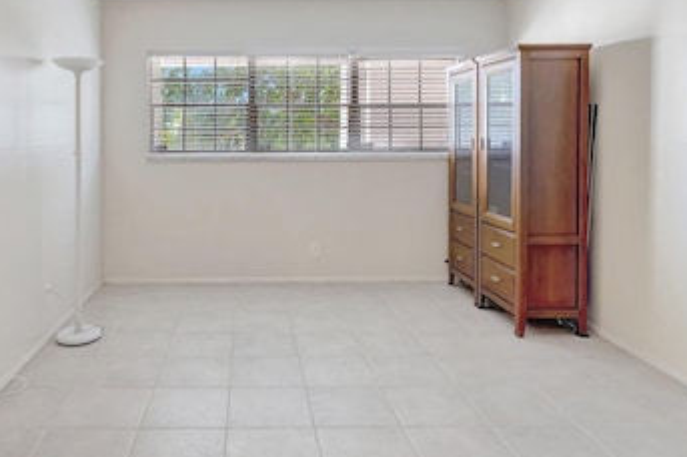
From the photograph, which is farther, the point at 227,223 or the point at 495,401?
the point at 227,223

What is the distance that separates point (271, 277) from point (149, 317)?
4.50 ft

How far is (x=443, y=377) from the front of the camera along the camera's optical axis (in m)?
3.44

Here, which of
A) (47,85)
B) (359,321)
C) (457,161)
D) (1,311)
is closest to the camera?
(1,311)

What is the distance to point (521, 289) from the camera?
416 cm

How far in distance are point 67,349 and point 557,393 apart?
2.72 meters

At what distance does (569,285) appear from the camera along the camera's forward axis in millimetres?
4221

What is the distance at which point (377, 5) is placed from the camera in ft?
17.5

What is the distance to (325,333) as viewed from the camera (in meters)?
4.11

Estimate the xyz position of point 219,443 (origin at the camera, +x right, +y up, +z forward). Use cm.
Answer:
(-52, -88, 259)

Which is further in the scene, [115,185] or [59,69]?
[115,185]

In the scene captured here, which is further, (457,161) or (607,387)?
(457,161)

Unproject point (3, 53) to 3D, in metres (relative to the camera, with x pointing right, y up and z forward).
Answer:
(-1.75, 0.90, 2.93)

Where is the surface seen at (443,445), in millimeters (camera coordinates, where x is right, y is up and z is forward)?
(392, -879, 2690)

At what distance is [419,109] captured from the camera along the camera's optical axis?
555 centimetres

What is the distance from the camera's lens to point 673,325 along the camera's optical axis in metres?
3.57

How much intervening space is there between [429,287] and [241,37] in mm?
2678

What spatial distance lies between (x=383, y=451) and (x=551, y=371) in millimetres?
1382

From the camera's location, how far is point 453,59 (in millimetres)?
5514

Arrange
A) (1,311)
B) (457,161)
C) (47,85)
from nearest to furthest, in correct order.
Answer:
(1,311) < (47,85) < (457,161)

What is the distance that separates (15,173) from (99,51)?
2.18m

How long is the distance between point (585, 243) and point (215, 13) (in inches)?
133

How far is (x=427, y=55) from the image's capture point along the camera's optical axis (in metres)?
5.45
